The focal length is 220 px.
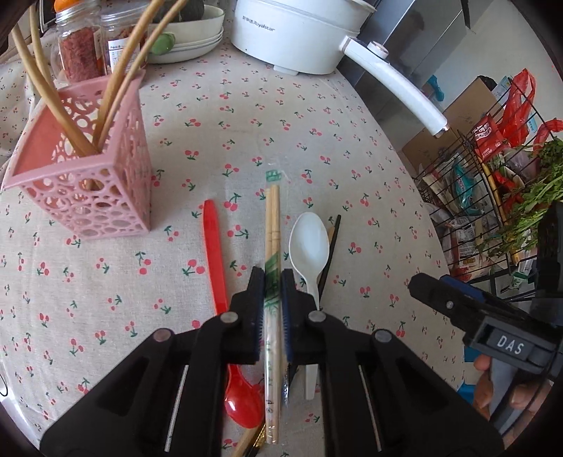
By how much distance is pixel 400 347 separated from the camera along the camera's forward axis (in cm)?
5.4

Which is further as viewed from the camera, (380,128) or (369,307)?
(380,128)

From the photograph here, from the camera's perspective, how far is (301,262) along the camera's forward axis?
0.572 feet

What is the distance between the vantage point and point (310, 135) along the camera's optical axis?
251mm

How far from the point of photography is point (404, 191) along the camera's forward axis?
0.882ft

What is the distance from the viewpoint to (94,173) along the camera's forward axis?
0.235 ft

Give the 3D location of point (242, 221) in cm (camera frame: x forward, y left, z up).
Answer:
(18.0, 2.5, -0.1)

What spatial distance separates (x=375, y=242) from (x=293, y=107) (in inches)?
8.02

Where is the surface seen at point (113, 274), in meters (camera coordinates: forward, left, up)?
(0.130, 0.122, -0.041)

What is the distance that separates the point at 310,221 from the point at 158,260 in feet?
0.415

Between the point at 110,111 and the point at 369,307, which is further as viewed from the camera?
the point at 369,307

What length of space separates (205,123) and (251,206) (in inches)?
4.29

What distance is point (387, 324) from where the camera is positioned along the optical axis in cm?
17.8

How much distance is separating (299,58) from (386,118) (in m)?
0.915

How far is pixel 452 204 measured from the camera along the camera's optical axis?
32.6 cm

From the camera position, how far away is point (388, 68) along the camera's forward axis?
0.749 ft

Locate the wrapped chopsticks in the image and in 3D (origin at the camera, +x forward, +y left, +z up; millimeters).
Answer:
[272,225], at (142, -1, -3)

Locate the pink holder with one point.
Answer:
(84,168)

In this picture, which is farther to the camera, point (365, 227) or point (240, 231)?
point (365, 227)
